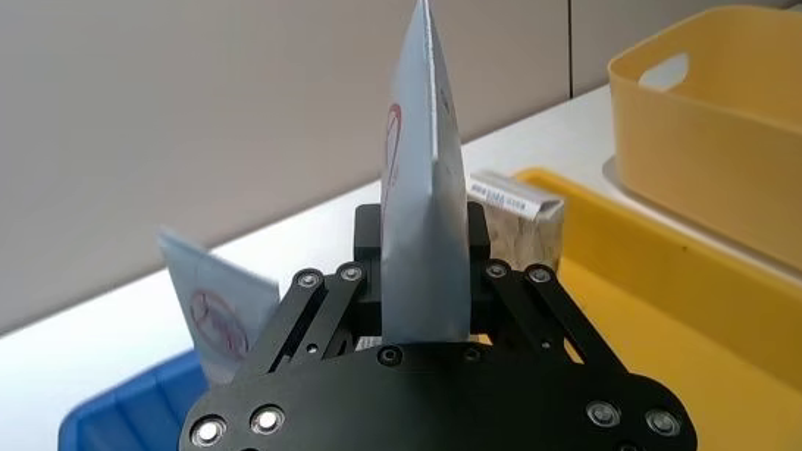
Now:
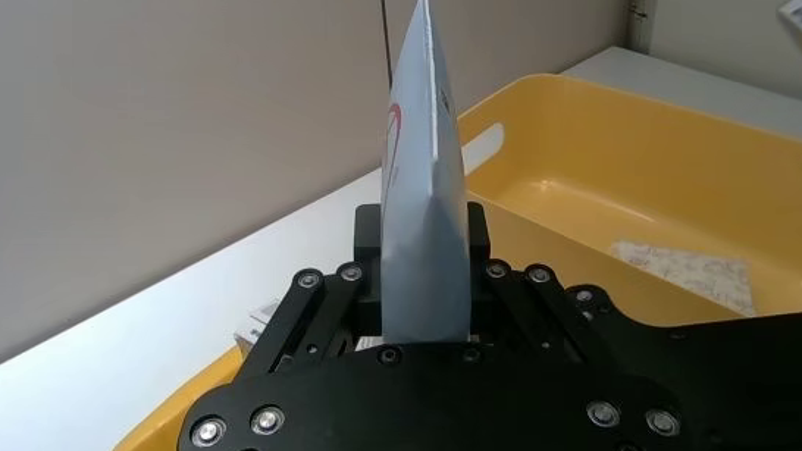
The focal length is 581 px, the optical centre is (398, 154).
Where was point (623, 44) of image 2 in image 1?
out of view
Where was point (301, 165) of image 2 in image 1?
[487, 95]
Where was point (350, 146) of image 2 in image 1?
[530, 82]
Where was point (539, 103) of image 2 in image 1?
[728, 33]
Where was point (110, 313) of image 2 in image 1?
[327, 207]
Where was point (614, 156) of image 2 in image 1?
out of view
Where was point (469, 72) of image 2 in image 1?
[646, 19]
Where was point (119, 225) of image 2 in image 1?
[339, 129]
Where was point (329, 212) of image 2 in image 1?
[510, 141]
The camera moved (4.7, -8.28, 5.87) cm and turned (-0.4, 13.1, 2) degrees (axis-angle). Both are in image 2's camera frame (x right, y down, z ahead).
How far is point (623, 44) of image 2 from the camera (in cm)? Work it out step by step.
Same point in image 1: out of view, so can't triangulate
Estimated depth ≈ 96.1 cm
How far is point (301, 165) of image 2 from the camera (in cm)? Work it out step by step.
Same point in image 1: (487, 95)
Lens distortion: small
With the camera's turn undone = (487, 95) rotated by (0.4, -13.1, -2) degrees = (351, 91)
Parallax in y = 91 − 165 = -74 px
Pixels from centre = 91 − 154 = -63 px
Depth = (focal length × move down − pixels from centre × move ahead) / parallax = (581 × (-8.28) − (-63) × 5.87) / (-74) = (-4810.68 − (-369.81)) / (-74) = -4440.87 / (-74) = 60.0 cm
